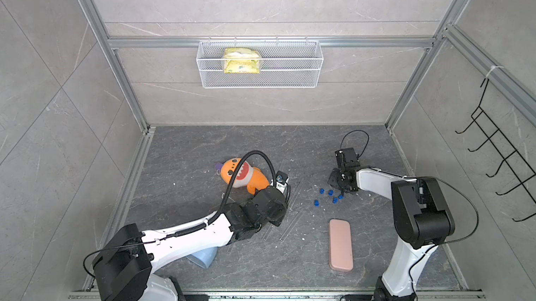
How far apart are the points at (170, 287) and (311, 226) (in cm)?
50.2
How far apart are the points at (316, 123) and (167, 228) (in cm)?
94.4
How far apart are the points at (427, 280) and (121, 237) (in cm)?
89.4
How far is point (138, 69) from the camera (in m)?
1.040
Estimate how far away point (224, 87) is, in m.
1.098
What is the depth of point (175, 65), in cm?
102.9
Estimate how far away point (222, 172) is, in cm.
98.5
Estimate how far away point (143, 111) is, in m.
1.212
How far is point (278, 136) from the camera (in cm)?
119.2
